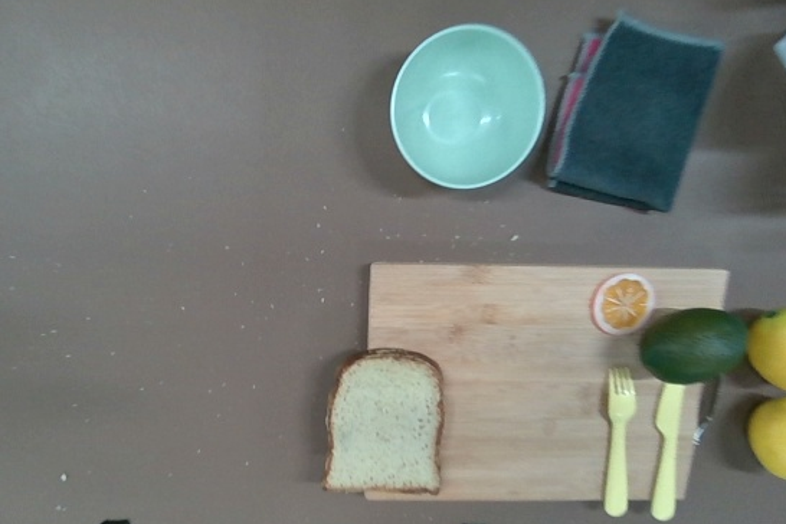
Estimate the camera's range to the cutting board. (in centimeters) No need to be exact. Number only.
52
In the real world, how wide is the bread (centimeters)? No need to be exact. Number only.
11
